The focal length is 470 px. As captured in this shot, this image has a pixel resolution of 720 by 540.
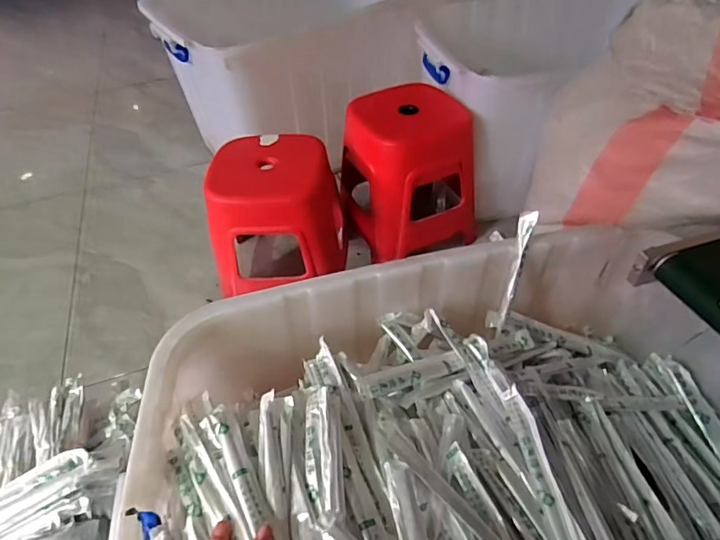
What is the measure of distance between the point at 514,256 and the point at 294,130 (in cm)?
83.8

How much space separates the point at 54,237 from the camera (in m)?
1.34

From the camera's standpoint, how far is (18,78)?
6.854ft

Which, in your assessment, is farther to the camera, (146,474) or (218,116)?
(218,116)

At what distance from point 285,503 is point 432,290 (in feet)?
1.08

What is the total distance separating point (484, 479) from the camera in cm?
49.6

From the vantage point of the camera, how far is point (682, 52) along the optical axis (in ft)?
2.12

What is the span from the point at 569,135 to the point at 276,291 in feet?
2.18

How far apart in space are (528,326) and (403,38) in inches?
38.32

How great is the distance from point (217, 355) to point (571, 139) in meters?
0.75

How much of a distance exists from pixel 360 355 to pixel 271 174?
1.527 feet

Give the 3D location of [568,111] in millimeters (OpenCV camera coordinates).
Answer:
(400, -306, 900)

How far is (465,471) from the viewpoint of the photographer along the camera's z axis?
1.567ft

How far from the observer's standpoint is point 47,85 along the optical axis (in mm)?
1982

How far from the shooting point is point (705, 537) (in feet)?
1.71

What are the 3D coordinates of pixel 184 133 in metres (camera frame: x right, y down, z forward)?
(-0.639, -0.497, 1.709)

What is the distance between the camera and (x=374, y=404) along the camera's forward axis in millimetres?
542

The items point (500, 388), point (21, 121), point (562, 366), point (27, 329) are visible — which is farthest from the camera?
point (21, 121)

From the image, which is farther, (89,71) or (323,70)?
(89,71)

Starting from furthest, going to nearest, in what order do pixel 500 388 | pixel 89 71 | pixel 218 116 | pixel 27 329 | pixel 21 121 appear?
pixel 89 71
pixel 21 121
pixel 218 116
pixel 27 329
pixel 500 388

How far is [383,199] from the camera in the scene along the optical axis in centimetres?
105.0

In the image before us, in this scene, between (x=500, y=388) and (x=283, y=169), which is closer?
(x=500, y=388)

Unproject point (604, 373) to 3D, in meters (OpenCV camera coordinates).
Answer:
(0.362, 0.154, 0.691)
